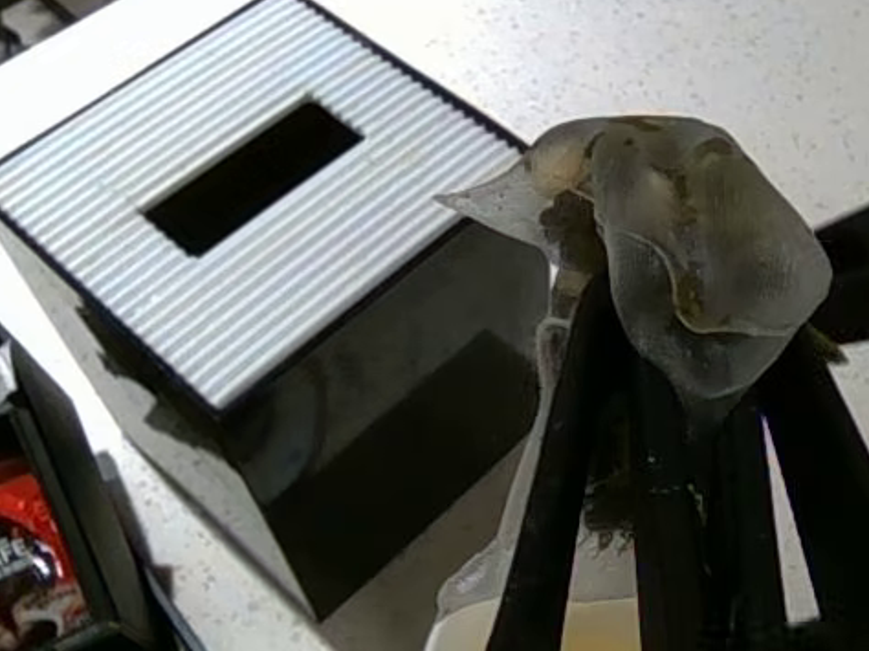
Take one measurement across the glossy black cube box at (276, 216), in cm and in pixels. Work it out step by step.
Physical size ≈ 19.3 cm
Edges: (170, 54), (458, 496)
Size in pixels = √((458 - 170)² + (496 - 54)²) = 528 px
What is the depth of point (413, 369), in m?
0.393
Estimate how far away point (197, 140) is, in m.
0.387
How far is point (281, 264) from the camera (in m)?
0.359
